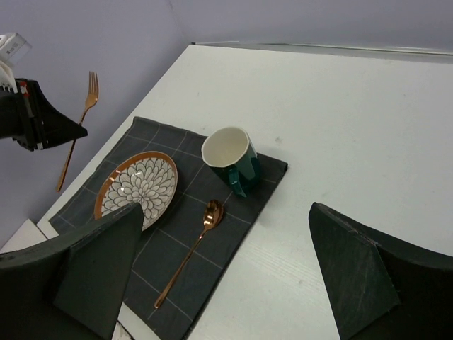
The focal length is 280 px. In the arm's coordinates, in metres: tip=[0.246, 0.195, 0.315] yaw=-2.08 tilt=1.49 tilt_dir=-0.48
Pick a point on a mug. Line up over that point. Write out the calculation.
Mug: pixel (228, 152)
Spot straight below the gripper: (308, 306)
Gap right in the image ~ -0.081 m
Gap up in the image ~ 0.230 m
Image right, in the arm's axes = (cos(yaw), sin(yaw)) = (cos(-2.08), sin(-2.08)) = (-0.487, -0.873)
Image up, in the arm's axes = (-sin(yaw), cos(yaw)) = (0.873, -0.487)
Move = gap right * image right + gap up * image up = -0.081 * (-0.487, -0.873) + 0.230 * (0.873, -0.487) = (0.240, -0.041) m
New position = tip + move = (0.246, 0.195) + (0.240, -0.041) = (0.486, 0.154) m
Distance to move = sqrt(0.240**2 + (-0.041)**2) = 0.243 m
Lined up before moving (within 0.02 m)? 0.243 >= 0.02, so no
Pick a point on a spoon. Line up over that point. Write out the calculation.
Spoon: pixel (213, 216)
Spot straight below the gripper: (308, 306)
Gap right in the image ~ -0.139 m
Gap up in the image ~ 0.153 m
Image right, in the arm's axes = (cos(yaw), sin(yaw)) = (cos(-2.08), sin(-2.08)) = (-0.487, -0.873)
Image up, in the arm's axes = (-sin(yaw), cos(yaw)) = (0.873, -0.487)
Move = gap right * image right + gap up * image up = -0.139 * (-0.487, -0.873) + 0.153 * (0.873, -0.487) = (0.201, 0.047) m
New position = tip + move = (0.246, 0.195) + (0.201, 0.047) = (0.447, 0.242) m
Distance to move = sqrt(0.201**2 + 0.047**2) = 0.206 m
Lined up before moving (within 0.02 m)? 0.206 >= 0.02, so no
